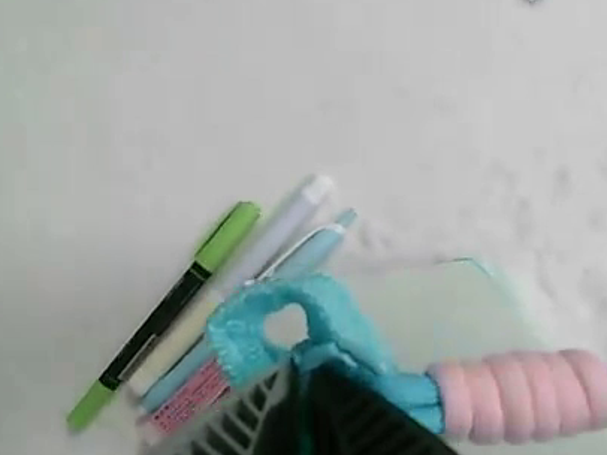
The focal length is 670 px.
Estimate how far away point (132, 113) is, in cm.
34.5
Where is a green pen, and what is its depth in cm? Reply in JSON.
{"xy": [165, 310], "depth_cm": 31.6}
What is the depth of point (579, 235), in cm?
30.7
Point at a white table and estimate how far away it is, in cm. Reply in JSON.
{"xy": [85, 63], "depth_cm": 35.2}
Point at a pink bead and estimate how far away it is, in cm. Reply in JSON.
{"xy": [525, 392], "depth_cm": 12.0}
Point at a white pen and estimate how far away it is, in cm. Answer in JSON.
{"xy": [286, 226], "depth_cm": 31.9}
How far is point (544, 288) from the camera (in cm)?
30.6
